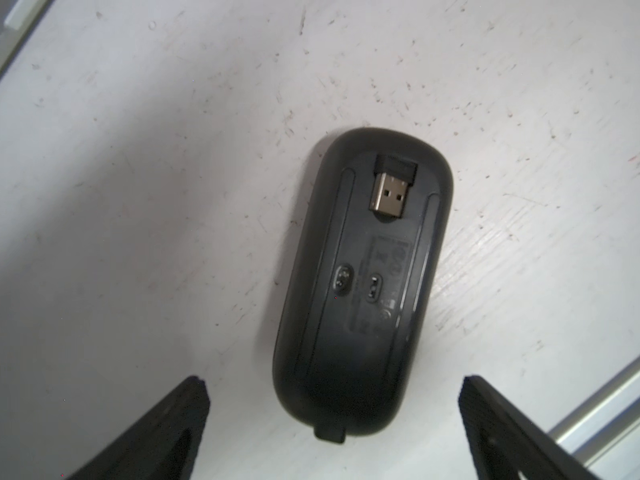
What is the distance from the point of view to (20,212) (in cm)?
13.4

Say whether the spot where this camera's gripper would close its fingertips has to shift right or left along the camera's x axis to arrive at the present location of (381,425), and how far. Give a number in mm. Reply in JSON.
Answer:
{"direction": "right", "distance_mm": 18}

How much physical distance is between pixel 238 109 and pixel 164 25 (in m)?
0.047

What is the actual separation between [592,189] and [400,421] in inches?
5.14

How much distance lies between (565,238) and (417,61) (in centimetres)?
9.9

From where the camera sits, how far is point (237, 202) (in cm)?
12.5

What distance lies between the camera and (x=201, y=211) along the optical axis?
0.415ft

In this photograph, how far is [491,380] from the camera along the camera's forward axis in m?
0.121

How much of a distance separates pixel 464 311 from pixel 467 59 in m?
0.105

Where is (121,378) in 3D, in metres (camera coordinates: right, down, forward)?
(-0.094, 0.062, 0.136)

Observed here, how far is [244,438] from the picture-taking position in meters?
0.133

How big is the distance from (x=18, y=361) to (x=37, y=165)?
8.8 cm

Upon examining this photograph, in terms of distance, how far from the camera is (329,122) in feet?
0.390

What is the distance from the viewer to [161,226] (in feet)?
0.422

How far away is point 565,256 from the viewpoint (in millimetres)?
115

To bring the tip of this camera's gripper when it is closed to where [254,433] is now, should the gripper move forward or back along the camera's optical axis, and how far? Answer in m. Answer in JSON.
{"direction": "forward", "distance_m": 0.036}

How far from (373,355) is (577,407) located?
10.6 cm

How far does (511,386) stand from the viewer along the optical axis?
0.395 feet

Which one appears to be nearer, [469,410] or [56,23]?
[469,410]

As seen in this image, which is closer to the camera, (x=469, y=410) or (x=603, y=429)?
(x=469, y=410)

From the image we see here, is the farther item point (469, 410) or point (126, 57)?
point (126, 57)

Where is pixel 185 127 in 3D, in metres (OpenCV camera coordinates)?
(-0.060, -0.048, 0.124)

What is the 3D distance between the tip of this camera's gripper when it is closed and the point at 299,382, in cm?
1.4

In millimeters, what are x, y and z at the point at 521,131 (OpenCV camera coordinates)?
(89, -45, 113)

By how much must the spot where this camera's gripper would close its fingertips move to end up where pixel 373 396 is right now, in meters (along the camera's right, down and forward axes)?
(0.014, 0.006, 0.004)
